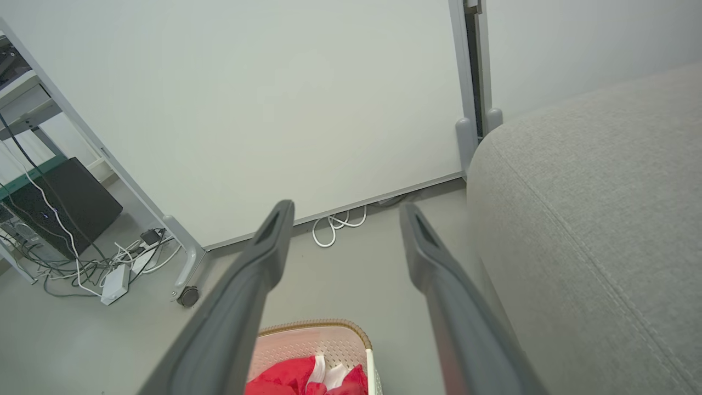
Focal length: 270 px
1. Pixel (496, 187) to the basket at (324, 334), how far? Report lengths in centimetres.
36.7
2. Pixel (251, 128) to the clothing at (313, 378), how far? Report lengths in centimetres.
59.8
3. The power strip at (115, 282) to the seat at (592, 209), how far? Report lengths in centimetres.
148.1
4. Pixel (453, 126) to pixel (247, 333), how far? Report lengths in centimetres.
75.5
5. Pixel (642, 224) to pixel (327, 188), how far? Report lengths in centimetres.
69.4
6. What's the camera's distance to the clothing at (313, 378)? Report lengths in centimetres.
48.2
